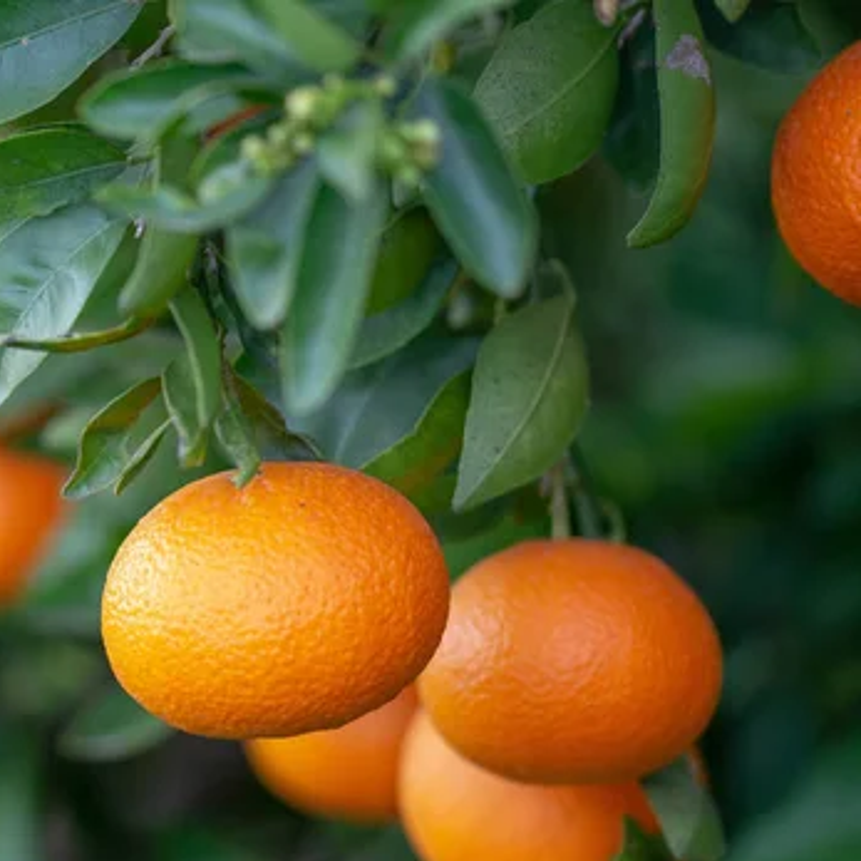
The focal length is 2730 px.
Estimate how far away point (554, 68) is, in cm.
60.2
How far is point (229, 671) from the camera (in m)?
0.543
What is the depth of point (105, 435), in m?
0.582
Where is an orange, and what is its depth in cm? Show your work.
Location: (274, 601)
Opposite edges: (102, 636), (445, 566)
Span in the image = √((445 - 102)² + (636 - 566)²) = 350 px
Actual span ≈ 7.0 cm
Depth = focal length · actual span / span in the image = 2730 · 7.0 / 350 = 54.6 cm
